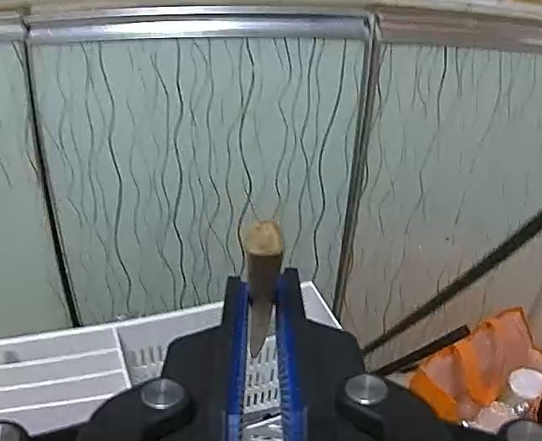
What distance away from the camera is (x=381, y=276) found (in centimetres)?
84.4

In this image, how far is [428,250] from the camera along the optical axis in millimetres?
827

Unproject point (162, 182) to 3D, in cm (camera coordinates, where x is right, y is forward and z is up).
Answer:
(-15.3, 72.2, 5.3)

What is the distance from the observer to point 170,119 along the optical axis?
2.201 ft

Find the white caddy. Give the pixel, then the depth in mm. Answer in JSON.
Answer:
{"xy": [40, 370], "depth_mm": 274}

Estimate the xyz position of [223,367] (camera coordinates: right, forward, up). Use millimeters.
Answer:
(-8, 88, -26)

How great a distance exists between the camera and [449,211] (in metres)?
0.788

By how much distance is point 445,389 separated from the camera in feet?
2.478

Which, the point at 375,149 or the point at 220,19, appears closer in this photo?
the point at 220,19

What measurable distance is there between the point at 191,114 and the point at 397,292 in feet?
1.511

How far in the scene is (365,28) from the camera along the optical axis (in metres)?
0.625

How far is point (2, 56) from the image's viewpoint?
59.0cm

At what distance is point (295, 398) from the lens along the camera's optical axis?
82 millimetres

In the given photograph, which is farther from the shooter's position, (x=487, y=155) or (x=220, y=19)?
(x=487, y=155)

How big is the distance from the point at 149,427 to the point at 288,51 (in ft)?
2.026

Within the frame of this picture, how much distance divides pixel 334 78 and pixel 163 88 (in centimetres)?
22.5

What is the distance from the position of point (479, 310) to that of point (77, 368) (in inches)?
32.62

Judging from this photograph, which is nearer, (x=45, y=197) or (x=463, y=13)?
(x=463, y=13)
